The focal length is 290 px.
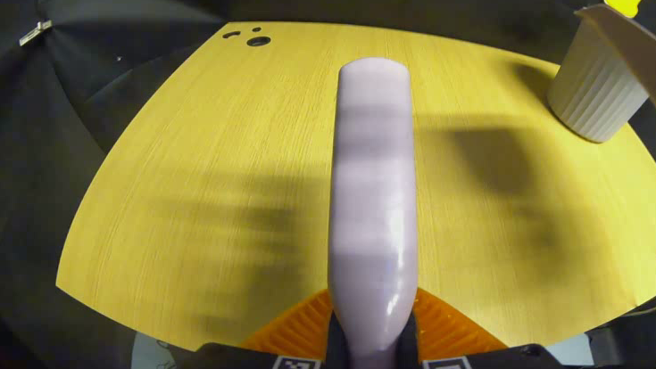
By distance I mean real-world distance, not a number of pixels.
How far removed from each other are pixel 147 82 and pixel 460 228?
34.61 inches

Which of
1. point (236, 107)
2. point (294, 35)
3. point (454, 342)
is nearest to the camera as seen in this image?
point (454, 342)

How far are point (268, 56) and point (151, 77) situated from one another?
438 mm

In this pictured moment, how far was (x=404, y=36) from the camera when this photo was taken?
584 millimetres

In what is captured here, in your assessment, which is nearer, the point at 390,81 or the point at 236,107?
the point at 390,81

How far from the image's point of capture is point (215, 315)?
0.25 meters

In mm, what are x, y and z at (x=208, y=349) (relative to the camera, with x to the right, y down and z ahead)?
(-43, 64, 75)

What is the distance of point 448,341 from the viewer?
86mm

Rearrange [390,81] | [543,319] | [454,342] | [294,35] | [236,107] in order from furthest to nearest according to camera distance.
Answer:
[294,35], [236,107], [543,319], [390,81], [454,342]

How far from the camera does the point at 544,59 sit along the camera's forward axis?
55.3 cm

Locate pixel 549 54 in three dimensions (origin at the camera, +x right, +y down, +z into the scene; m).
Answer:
(0.603, -0.401, 0.532)

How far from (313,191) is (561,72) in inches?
21.26

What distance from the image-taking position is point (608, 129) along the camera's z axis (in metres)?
0.34

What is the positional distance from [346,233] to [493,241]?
25.9 centimetres

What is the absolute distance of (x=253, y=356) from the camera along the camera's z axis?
7.5 centimetres

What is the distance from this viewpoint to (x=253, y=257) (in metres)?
0.28

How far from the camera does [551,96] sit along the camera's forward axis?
0.43m

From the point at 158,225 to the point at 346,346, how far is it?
0.29 metres

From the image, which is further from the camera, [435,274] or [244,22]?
[244,22]

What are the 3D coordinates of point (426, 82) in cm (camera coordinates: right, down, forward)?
(17.7, -21.3, 47.0)

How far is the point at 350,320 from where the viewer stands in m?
0.10

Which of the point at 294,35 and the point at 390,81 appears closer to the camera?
the point at 390,81

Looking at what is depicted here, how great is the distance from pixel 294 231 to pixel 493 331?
0.813 feet
